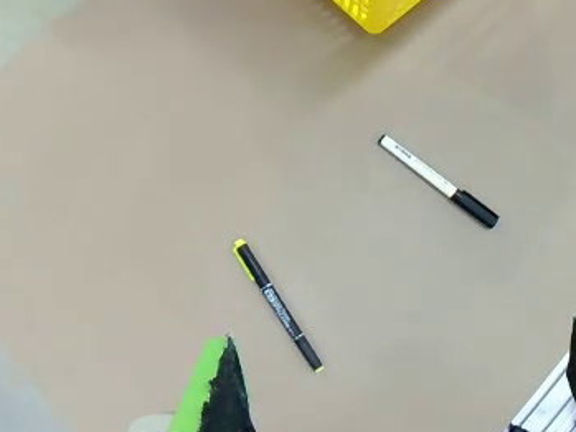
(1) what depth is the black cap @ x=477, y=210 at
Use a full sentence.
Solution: In this image, the depth of the black cap @ x=477, y=210 is roughly 54.1 centimeters.
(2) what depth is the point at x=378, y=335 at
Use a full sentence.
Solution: In this image, the depth of the point at x=378, y=335 is roughly 52.2 centimeters.
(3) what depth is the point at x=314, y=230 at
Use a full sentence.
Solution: In this image, the depth of the point at x=314, y=230 is roughly 54.1 centimeters.
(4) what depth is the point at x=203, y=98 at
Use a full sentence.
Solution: In this image, the depth of the point at x=203, y=98 is roughly 56.4 centimeters.
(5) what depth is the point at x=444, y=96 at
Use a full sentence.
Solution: In this image, the depth of the point at x=444, y=96 is roughly 57.5 centimeters.
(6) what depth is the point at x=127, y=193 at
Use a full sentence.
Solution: In this image, the depth of the point at x=127, y=193 is roughly 54.2 centimeters.
